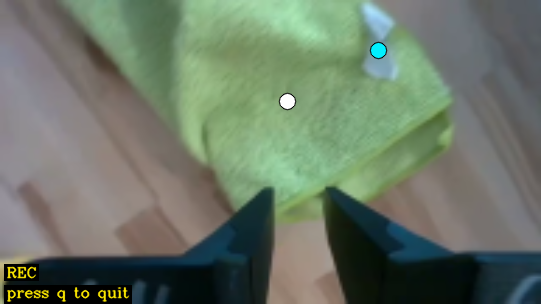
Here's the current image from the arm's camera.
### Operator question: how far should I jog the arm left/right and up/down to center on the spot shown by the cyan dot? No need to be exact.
Right: 5 cm, up: 6 cm.

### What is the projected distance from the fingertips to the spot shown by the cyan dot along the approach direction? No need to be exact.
Around 8 cm.

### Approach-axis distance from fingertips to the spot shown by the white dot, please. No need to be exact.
Around 7 cm.

